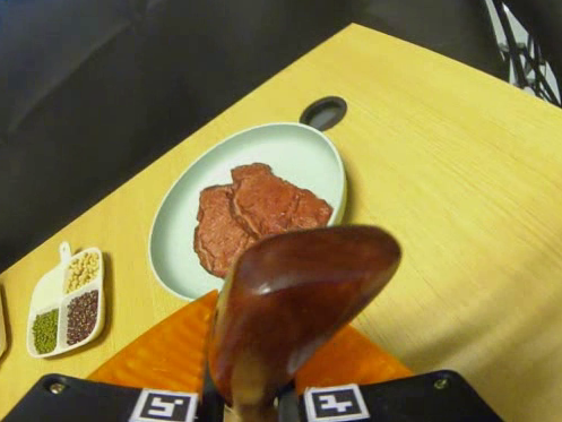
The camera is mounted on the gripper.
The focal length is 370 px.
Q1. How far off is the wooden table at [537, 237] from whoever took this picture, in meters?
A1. 0.187 meters

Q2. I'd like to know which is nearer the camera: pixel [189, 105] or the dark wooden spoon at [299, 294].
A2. the dark wooden spoon at [299, 294]

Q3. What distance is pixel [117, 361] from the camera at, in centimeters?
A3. 9.2 centimeters

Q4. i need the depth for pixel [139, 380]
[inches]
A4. 3.4 inches

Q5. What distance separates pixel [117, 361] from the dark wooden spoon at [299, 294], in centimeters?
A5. 7.0 centimeters

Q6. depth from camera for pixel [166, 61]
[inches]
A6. 18.7 inches

